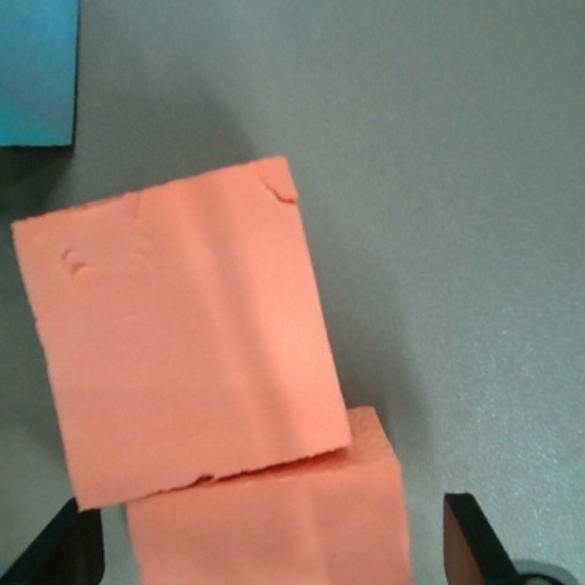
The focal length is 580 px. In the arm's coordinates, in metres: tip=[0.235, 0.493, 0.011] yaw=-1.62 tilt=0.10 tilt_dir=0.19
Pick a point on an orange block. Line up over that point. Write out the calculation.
Orange block: at (174, 297)
Where the gripper would land: (274, 503)
Gap right in the image ~ -0.016 m
Gap up in the image ~ 0.060 m
Image right, in the arm's axes = (cos(yaw), sin(yaw)) = (cos(-1.62), sin(-1.62)) = (-0.049, -0.999)
Image up, in the arm's axes = (-sin(yaw), cos(yaw)) = (0.999, -0.049)
Move = gap right * image right + gap up * image up = -0.016 * (-0.049, -0.999) + 0.060 * (0.999, -0.049) = (0.061, 0.013) m
New position = tip + move = (0.235, 0.493) + (0.061, 0.013) = (0.296, 0.506) m
Length of the move = sqrt(0.061**2 + 0.013**2) = 0.062 m
Lined up before moving (within 0.02 m)? 0.062 >= 0.02, so no
